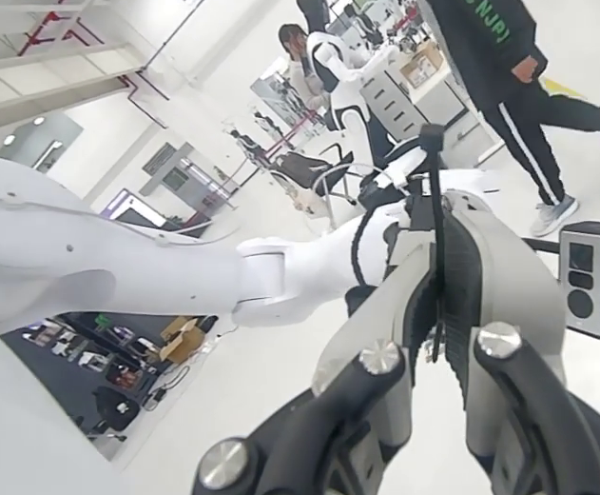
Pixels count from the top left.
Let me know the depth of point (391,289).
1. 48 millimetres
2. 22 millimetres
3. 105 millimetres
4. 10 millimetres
3. 105 millimetres
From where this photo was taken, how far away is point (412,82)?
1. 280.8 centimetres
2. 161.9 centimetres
1. 280.8 centimetres
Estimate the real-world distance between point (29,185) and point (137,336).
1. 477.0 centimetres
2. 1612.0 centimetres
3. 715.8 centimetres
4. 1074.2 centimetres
1. 477.0 centimetres
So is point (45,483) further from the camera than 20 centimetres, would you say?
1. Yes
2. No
1. Yes
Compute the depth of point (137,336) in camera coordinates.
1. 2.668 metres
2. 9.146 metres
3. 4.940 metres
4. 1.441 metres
3. 4.940 metres
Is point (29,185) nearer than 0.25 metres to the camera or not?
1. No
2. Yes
1. No
